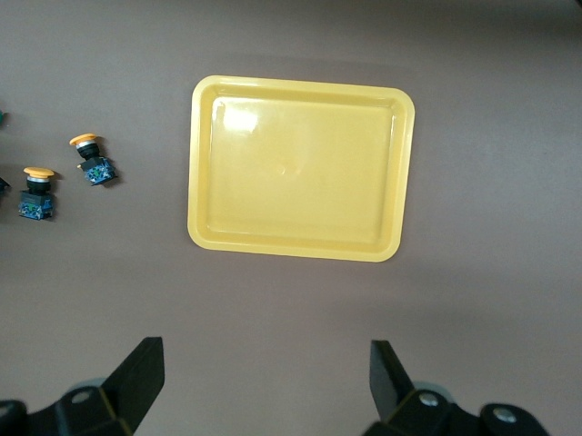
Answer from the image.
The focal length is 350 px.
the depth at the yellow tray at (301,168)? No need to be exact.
56 cm.
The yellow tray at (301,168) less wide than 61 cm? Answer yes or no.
Yes.
